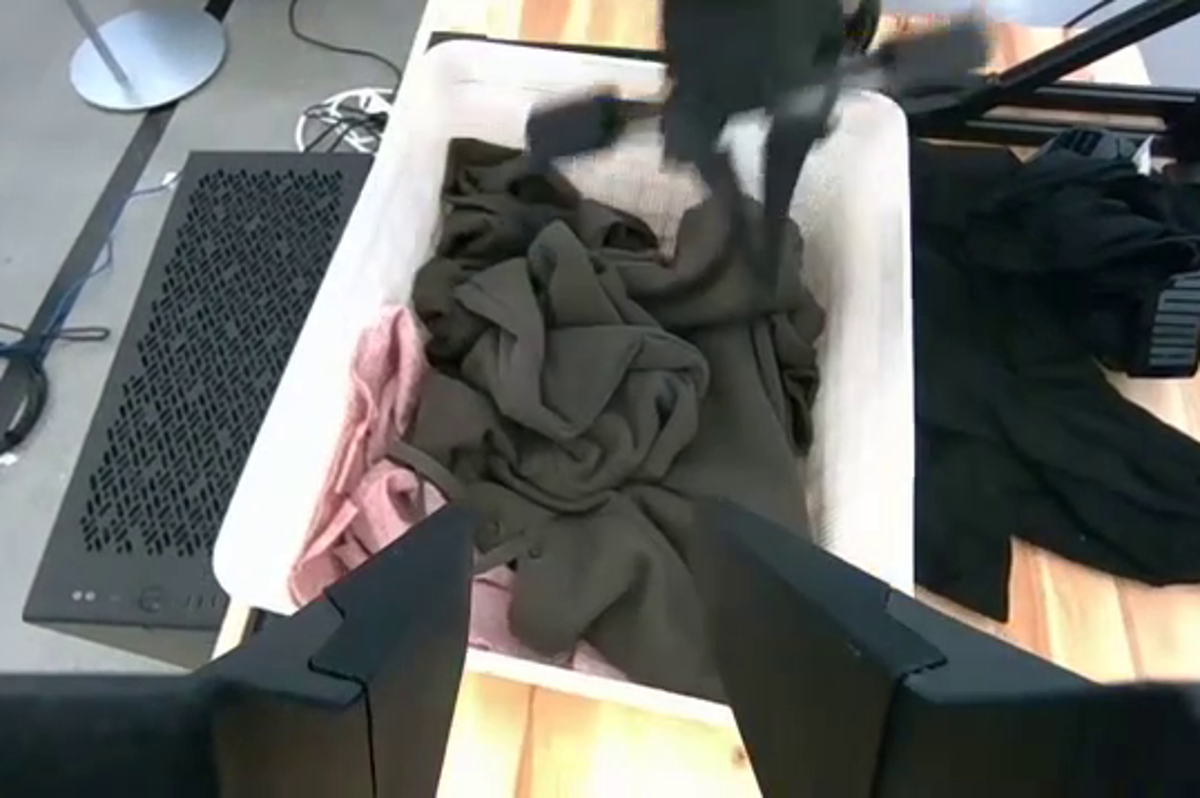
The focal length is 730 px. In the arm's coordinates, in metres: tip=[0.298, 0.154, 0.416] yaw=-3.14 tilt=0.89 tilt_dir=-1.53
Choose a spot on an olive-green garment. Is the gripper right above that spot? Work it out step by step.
Olive-green garment: at (587, 420)
Spot straight below the gripper: (573, 762)
Error right in the image ≈ 0.010 m
Error up in the image ≈ 0.163 m
Image right, in the arm's axes = (cos(yaw), sin(yaw)) = (cos(-3.14), sin(-3.14)) = (-1.000, -0.002)
Image up, in the arm's axes = (-sin(yaw), cos(yaw)) = (0.002, -1.000)
Move = error right * image right + error up * image up = 0.010 * (-1.000, -0.002) + 0.163 * (0.002, -1.000) = (-0.010, -0.163) m
New position = tip + move = (0.298, 0.154) + (-0.010, -0.163) = (0.288, -0.009) m
Distance to move = sqrt((-0.010)^2 + (-0.163)^2) = 0.163 m
Lined up (within 0.02 m)? 0.163 >= 0.02, so no
